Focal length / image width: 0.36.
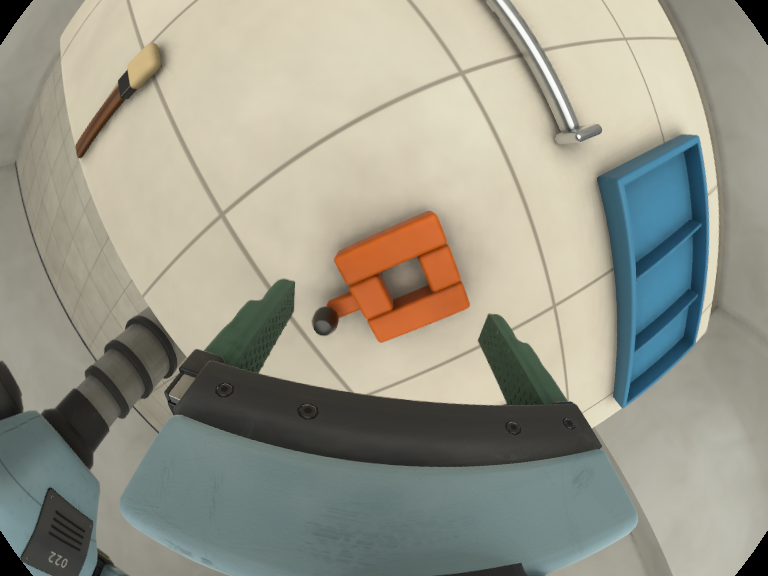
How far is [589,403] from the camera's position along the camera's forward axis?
10.45 inches

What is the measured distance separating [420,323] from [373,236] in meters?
0.068

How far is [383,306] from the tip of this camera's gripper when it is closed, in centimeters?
3.3

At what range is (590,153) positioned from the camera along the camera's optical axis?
0.156 meters

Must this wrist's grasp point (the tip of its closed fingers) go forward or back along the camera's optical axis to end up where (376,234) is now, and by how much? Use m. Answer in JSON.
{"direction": "forward", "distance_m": 0.026}

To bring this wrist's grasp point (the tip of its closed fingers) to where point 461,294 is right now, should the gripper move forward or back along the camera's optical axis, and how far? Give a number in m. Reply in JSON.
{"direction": "forward", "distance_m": 0.029}

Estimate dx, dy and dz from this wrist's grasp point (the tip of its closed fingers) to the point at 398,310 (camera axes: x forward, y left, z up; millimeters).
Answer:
(34, -5, -1)

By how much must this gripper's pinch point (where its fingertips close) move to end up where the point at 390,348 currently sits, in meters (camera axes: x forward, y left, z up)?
(0.070, -0.001, -0.036)

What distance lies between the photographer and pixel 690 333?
0.212 metres

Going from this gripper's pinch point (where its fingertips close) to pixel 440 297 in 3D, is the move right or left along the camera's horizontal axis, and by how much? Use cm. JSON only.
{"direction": "right", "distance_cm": 3.4}

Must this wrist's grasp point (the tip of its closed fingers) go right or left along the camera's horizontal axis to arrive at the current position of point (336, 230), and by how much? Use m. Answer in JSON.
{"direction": "left", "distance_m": 0.037}

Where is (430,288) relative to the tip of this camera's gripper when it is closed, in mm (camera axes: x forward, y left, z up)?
(31, -27, 14)

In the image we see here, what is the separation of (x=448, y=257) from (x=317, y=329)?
3.81 inches

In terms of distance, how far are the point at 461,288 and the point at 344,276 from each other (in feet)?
0.257

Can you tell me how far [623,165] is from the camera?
5.92 inches

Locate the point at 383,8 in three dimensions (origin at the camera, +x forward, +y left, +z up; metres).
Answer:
(0.119, 0.000, 0.194)

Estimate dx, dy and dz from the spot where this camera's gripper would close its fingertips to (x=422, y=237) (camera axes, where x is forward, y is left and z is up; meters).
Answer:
(0.014, -0.019, 0.045)

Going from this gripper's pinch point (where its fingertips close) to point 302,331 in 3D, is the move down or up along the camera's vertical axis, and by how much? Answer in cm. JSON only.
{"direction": "down", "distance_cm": 2.2}

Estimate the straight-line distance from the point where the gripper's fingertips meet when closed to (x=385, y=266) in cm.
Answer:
3.5

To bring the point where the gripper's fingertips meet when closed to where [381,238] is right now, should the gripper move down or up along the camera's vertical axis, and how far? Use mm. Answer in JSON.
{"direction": "up", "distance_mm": 45}
